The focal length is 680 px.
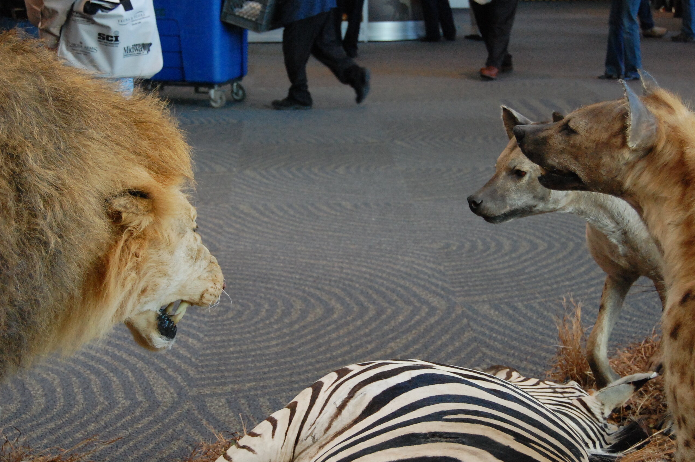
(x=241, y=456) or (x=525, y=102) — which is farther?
(x=525, y=102)

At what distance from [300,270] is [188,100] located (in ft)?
15.9

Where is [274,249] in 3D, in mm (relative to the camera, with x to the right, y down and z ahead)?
(-458, 115, 4280)

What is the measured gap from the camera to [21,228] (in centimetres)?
143

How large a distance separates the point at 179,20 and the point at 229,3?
57 cm

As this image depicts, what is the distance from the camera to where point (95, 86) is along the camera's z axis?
1749 mm

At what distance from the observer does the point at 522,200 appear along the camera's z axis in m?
2.52

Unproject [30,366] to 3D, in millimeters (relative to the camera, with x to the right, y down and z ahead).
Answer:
(-777, 333, 1681)

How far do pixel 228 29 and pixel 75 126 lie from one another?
620cm

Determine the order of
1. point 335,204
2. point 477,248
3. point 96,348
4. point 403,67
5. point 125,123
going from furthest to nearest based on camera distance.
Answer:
point 403,67
point 335,204
point 477,248
point 96,348
point 125,123

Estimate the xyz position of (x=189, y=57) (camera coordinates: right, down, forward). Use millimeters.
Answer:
(-1694, -1856, 7343)

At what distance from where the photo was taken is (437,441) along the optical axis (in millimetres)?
1375

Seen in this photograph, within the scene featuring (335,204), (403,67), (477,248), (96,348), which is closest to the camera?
(96,348)

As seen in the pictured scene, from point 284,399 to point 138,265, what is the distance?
1.30 m

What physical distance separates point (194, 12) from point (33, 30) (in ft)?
9.80

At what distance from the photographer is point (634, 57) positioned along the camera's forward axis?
26.3 feet

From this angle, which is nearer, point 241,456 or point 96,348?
point 241,456

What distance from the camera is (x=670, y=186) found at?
156cm

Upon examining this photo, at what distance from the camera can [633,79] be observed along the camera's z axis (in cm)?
815

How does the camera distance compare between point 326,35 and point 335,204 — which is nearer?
point 335,204

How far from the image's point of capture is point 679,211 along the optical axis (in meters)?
1.54

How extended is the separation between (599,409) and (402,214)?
9.01 feet

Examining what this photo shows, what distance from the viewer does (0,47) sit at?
5.27 ft
